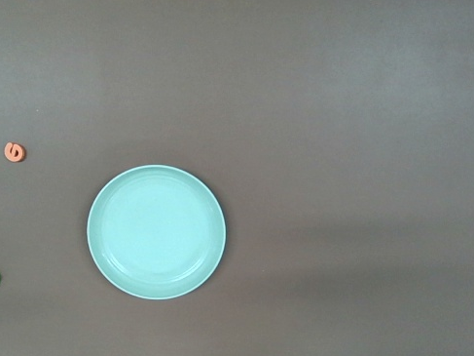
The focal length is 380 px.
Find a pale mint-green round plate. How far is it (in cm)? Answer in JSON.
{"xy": [156, 220], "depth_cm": 55.7}
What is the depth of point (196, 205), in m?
0.550
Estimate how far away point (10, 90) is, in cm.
51.5
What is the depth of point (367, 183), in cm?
54.4
